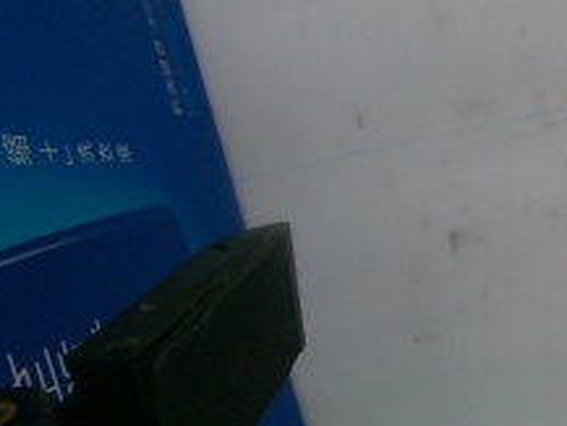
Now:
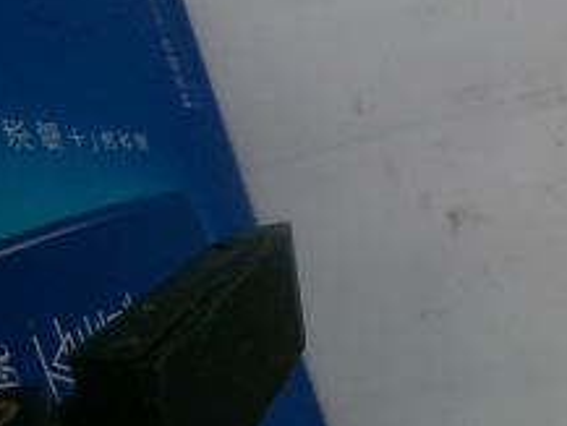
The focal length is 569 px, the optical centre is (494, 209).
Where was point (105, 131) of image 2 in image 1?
[82, 143]
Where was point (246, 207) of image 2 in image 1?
[239, 223]
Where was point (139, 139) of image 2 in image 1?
[121, 151]
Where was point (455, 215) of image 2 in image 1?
[456, 236]
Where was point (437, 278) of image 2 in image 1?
[434, 300]
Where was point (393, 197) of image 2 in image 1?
[391, 214]
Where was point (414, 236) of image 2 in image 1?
[411, 256]
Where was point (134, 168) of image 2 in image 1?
[114, 182]
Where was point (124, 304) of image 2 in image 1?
[92, 332]
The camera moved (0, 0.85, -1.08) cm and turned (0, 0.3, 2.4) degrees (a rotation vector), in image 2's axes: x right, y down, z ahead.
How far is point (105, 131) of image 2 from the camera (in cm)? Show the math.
In image 1: (82, 143)
Lens distortion: small
Corrected for the turn = (82, 143) rotated by (0, -0.3, -2.4) degrees = (75, 160)
Parallax in x = 75 − 105 = -30 px
Pixels from centre = 75 − 494 = -419 px
Depth = (focal length × move right − pixels from centre × move ahead) ÷ parallax = (569 × 0 − (-419) × (-1.08)) ÷ (-30) = (0 − 452.52) ÷ (-30) = -452.52 ÷ (-30) = 15.1 cm
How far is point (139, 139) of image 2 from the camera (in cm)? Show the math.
In image 1: (121, 151)
Lens distortion: small
Corrected for the turn = (121, 151) rotated by (0, -0.3, -2.4) degrees = (115, 167)
Parallax in y = 167 − 139 = 28 px
Pixels from centre = 167 − 209 = -42 px
Depth = (focal length × move down − pixels from centre × move ahead) ÷ parallax = (569 × 0.85 − (-42) × (-1.08)) ÷ 28 = (483.65 − 45.36) ÷ 28 = 438.29 ÷ 28 = 15.7 cm
